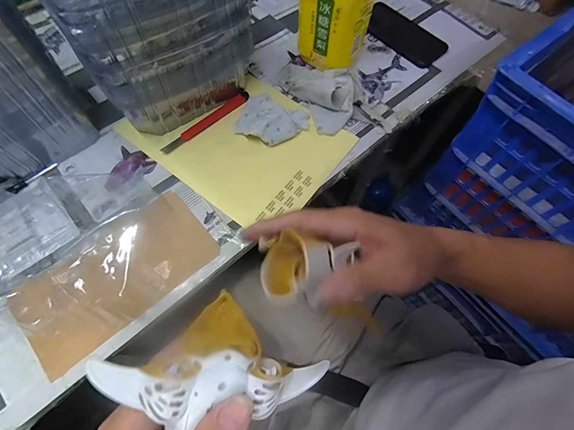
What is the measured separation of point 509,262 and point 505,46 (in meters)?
0.479

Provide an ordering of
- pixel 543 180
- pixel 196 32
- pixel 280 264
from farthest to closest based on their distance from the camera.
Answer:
pixel 543 180
pixel 196 32
pixel 280 264

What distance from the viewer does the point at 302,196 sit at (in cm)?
41.1

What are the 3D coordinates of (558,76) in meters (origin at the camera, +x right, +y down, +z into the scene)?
(0.724, -0.369, 0.812)

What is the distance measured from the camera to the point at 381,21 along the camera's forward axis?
554mm

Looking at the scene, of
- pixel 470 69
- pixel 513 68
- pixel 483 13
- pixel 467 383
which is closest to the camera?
pixel 467 383

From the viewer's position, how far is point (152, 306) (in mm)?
343

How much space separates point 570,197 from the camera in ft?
1.432

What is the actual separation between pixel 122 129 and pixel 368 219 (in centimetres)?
38.3

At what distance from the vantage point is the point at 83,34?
30.0 cm

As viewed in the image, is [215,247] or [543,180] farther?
[543,180]

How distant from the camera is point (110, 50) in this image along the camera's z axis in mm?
316

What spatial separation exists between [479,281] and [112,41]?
0.428 meters

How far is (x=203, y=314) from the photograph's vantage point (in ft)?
0.741

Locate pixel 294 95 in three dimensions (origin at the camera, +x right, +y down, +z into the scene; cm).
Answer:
(1.2, -18.6, 48.2)

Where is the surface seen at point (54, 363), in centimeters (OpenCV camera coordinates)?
(-23.4, 14.9, 32.3)

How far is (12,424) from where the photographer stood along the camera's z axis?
30.2cm

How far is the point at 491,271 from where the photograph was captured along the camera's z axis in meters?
0.297

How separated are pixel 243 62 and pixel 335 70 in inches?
5.64

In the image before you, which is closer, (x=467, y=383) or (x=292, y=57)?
(x=467, y=383)

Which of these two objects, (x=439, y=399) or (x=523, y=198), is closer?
(x=439, y=399)

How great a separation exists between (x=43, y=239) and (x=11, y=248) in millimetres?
33

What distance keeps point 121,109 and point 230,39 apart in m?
0.161
